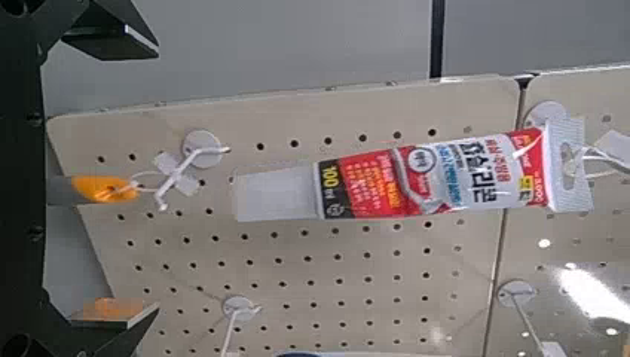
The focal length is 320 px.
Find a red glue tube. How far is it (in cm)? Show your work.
Pixel: (495, 171)
Edge pixels: (236, 177), (562, 165)
Size in pixels = sqrt((562 - 236)**2 + (177 - 165)**2) = 326 px
Real size ~ 18.6 cm
Distance = focal length * real size / size in pixels = 320 * 18.6 / 326 = 18.3 cm
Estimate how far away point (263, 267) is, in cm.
32.1
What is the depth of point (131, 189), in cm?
22.3
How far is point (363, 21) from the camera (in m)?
0.263
